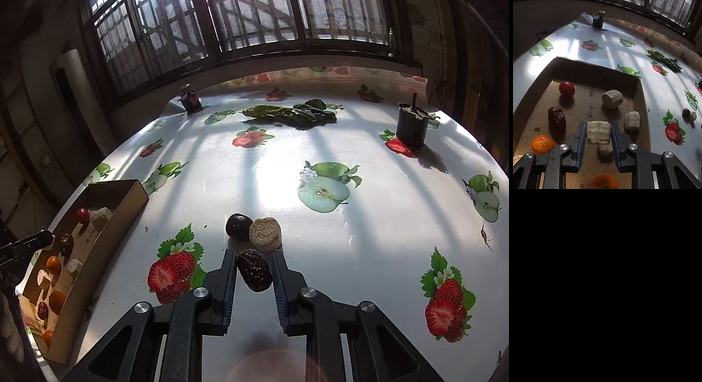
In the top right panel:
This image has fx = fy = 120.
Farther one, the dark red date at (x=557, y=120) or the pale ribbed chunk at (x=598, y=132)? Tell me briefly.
It's the dark red date.
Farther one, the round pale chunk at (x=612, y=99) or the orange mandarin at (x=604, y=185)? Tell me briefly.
It's the round pale chunk.
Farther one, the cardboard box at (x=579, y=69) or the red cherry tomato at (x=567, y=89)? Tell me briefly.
It's the cardboard box.
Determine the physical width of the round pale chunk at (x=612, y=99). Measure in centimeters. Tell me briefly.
4.0 centimetres wide.
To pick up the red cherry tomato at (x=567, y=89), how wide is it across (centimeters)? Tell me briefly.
Something like 3.1 centimetres.
